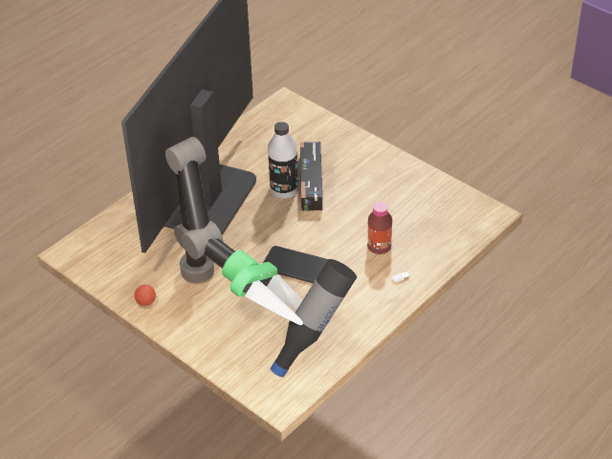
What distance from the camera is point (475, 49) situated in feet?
13.76

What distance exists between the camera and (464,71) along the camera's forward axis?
4.11m

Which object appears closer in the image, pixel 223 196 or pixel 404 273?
pixel 404 273

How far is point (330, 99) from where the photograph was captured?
400.8 centimetres

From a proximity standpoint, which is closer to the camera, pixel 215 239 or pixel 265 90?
pixel 215 239

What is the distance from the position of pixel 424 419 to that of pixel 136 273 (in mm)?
923

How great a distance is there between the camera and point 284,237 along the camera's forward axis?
259.2 cm

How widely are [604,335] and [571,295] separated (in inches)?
6.32

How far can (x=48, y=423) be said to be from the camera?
121.36 inches

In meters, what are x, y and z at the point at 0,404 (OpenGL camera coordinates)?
(-0.774, -0.445, -3.127)

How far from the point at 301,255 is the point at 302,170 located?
233 mm

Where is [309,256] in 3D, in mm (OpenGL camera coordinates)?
(7, -56, -2538)

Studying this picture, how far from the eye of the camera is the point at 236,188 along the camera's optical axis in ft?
8.83

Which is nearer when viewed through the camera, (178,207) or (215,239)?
(215,239)

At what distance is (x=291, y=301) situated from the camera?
2248mm

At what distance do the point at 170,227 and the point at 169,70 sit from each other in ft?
1.33

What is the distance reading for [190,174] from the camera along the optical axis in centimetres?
227.6
